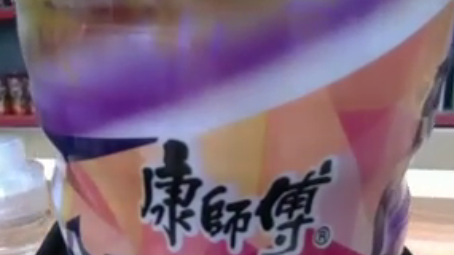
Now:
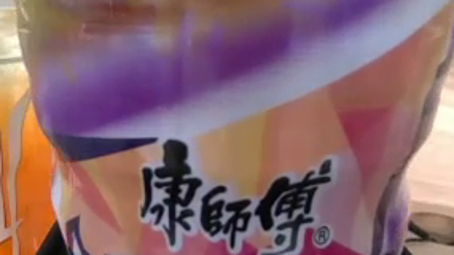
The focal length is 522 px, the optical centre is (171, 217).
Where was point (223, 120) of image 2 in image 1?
moved
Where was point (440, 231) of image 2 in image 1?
out of view
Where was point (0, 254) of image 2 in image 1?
out of view
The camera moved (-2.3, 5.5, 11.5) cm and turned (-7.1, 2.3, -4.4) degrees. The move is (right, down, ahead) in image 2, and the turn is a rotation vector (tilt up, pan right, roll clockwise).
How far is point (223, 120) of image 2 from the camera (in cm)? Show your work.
Same point in image 1: it moved, so can't triangulate
Estimated depth: about 6.0 cm
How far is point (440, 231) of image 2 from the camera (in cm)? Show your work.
Same point in image 1: out of view, so can't triangulate
Estimated depth: about 34.2 cm
